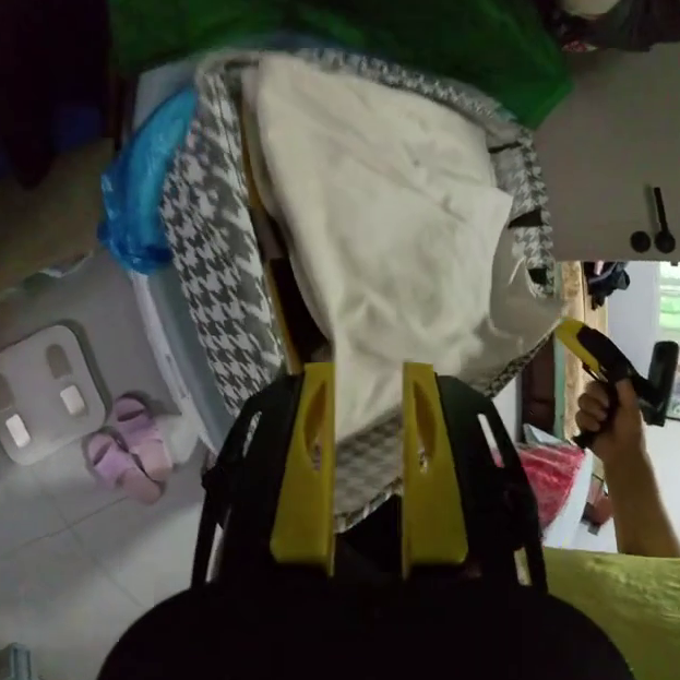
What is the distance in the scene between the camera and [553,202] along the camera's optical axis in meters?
0.779

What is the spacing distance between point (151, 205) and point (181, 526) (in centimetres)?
80.6

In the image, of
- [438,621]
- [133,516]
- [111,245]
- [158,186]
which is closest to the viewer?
[438,621]

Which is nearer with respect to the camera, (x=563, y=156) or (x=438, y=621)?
(x=438, y=621)

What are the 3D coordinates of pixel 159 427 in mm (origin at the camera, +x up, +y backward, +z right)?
(-206, -680, -456)

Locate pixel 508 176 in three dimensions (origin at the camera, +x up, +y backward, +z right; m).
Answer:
(0.303, -0.462, 0.293)

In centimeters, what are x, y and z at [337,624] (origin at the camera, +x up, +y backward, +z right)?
(-4.9, -3.9, -0.2)

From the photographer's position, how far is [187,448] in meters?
0.713

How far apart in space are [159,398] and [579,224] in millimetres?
1301

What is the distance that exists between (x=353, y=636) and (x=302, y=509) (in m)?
0.032

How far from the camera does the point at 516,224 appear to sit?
1.569 ft

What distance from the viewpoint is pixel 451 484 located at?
0.225 ft

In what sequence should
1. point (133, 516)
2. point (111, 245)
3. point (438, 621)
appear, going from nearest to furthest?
point (438, 621)
point (111, 245)
point (133, 516)

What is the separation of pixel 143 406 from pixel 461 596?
0.826 m

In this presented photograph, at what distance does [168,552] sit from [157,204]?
34.26 inches

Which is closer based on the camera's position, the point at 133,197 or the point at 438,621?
the point at 438,621

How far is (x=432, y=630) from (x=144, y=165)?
0.387 meters

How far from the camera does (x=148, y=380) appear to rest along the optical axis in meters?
0.697

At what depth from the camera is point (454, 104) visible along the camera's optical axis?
30.5 cm

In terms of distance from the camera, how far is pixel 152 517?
25.68 inches

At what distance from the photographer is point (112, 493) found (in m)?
0.601

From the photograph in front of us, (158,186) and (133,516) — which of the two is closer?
(158,186)

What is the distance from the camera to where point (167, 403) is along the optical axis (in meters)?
0.716
